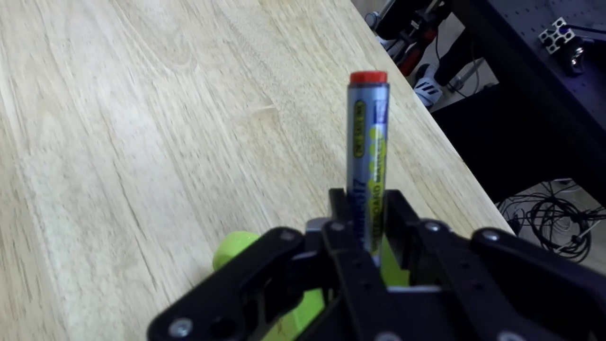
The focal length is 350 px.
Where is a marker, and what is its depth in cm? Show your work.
Location: (367, 147)
Opposite edges: (346, 167), (385, 169)
Size in pixels = √((385 − 346)² + (169 − 167)²) = 39 px
True size ≈ 1.7 cm
Distance from the camera = focal length × true size / size in pixels = 350 × 1.7 / 39 = 15.3 cm
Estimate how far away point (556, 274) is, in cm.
10.0
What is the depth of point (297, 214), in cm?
29.2
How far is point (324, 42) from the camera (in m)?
0.407
